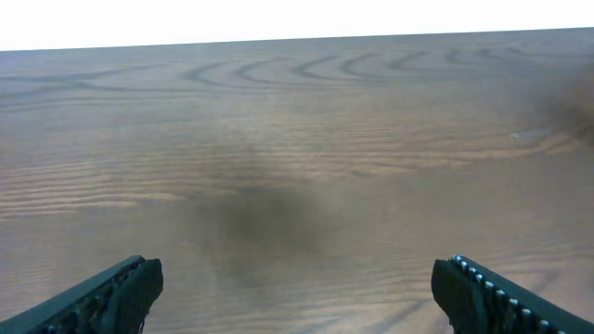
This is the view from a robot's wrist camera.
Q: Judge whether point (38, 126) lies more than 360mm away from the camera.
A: yes
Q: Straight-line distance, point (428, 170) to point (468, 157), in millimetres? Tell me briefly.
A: Around 81mm, point to point.
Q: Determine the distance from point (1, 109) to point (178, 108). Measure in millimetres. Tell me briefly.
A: Just about 270mm.
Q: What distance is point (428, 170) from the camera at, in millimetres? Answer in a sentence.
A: I'd estimate 474mm.
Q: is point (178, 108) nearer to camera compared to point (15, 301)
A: no
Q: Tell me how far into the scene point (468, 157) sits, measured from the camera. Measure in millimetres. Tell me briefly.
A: Somewhere near 494mm.
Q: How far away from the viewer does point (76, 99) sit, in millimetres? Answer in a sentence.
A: It's 495mm away.
